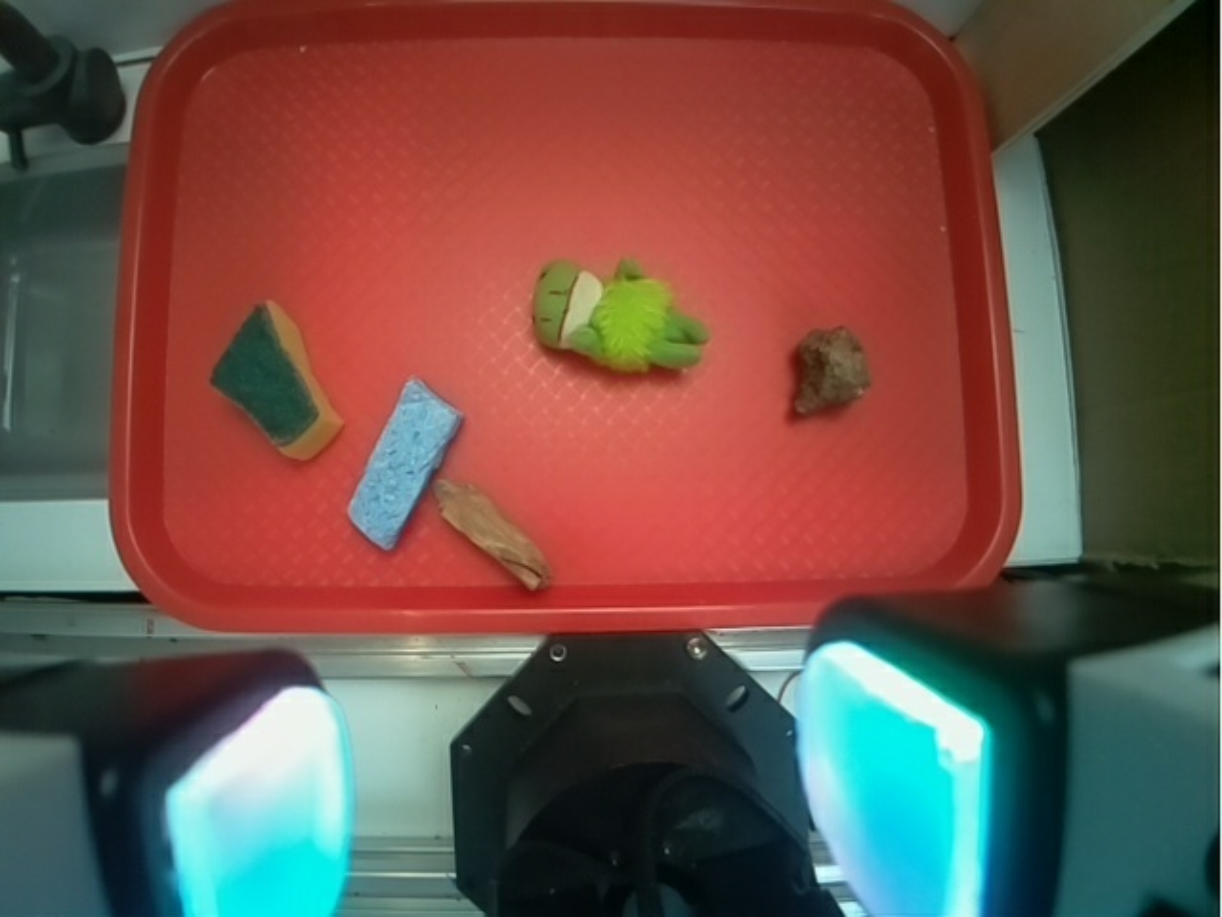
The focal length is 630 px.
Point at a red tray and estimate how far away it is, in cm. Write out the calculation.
Pixel: (575, 115)
Endpoints: (119, 317), (1007, 317)
Span in the image = 1007 - 119 = 888 px
Actual span: about 40.7 cm
Distance = focal length * actual span / span in the image = 630 * 40.7 / 888 = 28.9 cm
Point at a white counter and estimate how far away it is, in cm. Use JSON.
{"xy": [1041, 344], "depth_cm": 29.9}
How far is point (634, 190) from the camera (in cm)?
29.3
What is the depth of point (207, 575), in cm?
27.8
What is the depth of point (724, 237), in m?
0.293
